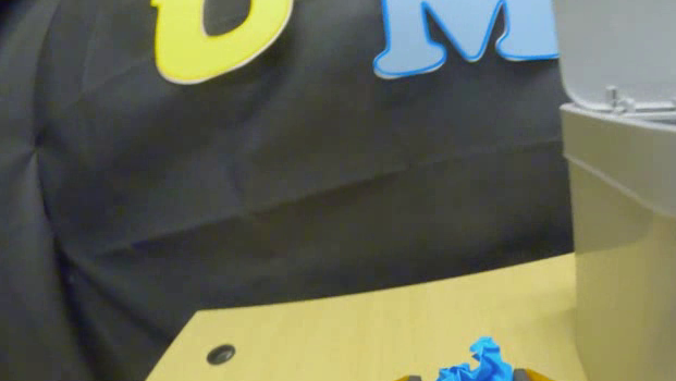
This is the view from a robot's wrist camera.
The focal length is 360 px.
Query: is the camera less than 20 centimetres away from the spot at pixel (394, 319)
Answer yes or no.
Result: No.
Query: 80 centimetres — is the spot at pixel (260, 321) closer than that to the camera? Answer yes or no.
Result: Yes.
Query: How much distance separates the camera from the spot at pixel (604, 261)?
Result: About 19.8 centimetres.
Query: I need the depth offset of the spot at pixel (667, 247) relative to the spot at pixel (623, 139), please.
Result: About -2.8 centimetres.
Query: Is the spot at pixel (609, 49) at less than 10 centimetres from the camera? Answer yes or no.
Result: No.
